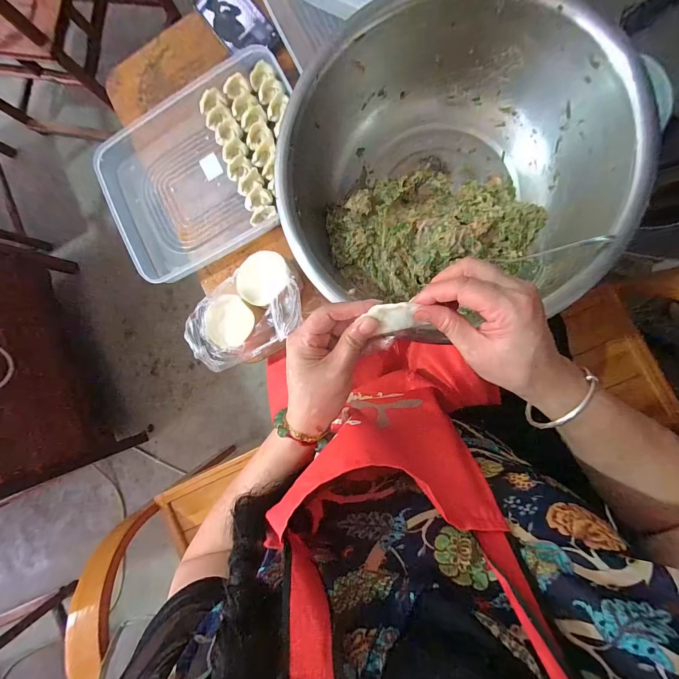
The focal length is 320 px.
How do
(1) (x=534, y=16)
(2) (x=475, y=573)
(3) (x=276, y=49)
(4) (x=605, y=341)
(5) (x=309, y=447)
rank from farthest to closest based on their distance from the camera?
(4) (x=605, y=341)
(3) (x=276, y=49)
(1) (x=534, y=16)
(5) (x=309, y=447)
(2) (x=475, y=573)

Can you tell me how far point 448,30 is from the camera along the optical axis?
38.7cm

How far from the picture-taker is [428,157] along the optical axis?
466 mm

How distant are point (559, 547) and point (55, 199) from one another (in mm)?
1983

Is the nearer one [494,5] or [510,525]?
[510,525]

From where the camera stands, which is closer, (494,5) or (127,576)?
(494,5)

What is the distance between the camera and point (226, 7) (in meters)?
0.516

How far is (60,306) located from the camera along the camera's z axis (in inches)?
43.10

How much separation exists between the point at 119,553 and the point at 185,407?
588mm

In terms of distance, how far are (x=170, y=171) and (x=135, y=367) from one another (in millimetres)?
810

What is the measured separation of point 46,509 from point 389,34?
1.729m

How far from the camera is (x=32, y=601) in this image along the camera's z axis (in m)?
1.334

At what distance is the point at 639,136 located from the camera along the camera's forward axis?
320mm

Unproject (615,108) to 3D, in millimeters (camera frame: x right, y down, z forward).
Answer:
(291, -244, 338)

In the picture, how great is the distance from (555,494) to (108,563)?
73.4 centimetres

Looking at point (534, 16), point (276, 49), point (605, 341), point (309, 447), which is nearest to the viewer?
point (309, 447)

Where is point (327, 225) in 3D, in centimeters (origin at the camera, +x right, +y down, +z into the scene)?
(-1.8, -16.0, 45.1)

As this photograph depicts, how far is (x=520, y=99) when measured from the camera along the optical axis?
41.9cm

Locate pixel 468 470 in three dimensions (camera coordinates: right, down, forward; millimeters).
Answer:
(102, 103, 253)

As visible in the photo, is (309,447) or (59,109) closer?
(309,447)

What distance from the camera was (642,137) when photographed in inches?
12.55

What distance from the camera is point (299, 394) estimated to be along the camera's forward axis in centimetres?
27.5

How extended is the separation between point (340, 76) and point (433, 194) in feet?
0.622
